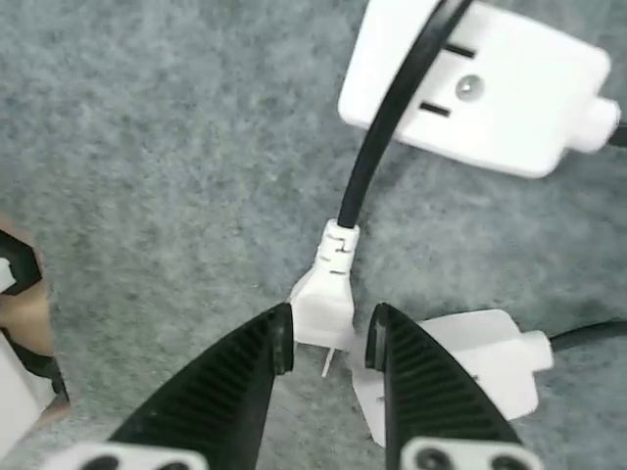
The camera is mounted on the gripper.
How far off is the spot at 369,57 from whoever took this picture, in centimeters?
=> ~9.4 centimeters
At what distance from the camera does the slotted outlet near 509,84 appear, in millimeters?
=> ~94 millimeters
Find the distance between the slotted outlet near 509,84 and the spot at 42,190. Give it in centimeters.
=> ~13.8 centimeters
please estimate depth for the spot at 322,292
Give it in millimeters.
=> ~126 millimeters
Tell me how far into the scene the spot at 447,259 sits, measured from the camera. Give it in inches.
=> ~5.3 inches
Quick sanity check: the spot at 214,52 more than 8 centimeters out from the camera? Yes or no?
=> yes
